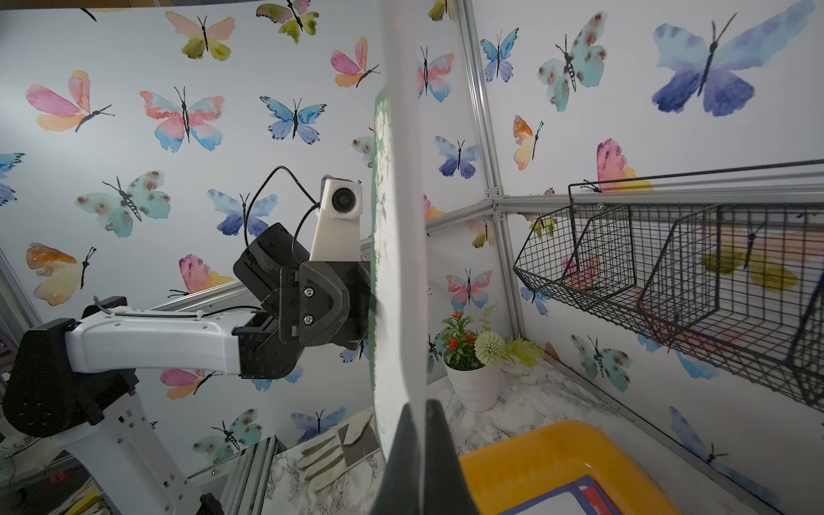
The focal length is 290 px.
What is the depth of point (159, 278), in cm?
61.6
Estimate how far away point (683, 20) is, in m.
0.339
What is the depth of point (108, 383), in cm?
35.0
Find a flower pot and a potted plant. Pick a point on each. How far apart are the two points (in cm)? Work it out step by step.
Flower pot: at (476, 385), depth: about 61.1 cm
Potted plant: at (476, 351), depth: about 59.6 cm
Difference across the image: about 7.1 cm
Depth difference = 61.1 - 59.6 = 1.5 cm
Distance = sqrt(difference across the image^2 + depth difference^2) = sqrt(7.1^2 + 1.5^2) = 7.3 cm
